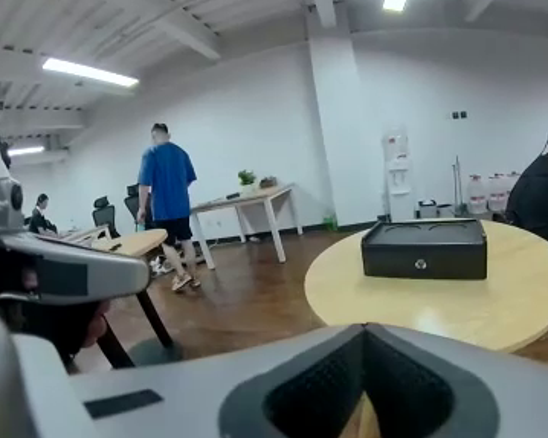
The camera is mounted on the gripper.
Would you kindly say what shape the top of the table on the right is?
The tabletop is round.
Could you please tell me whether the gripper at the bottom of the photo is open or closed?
The gripper looks closed, with its tips meeting.
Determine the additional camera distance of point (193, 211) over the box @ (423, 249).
About 2.33 meters
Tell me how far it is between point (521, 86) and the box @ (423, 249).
About 3.65 meters
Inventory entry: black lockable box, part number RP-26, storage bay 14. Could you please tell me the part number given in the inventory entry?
The part number is RP-26.
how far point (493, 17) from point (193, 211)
About 4.62 meters
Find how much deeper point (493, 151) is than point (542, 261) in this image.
About 1.77 meters
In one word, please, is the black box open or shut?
Shut
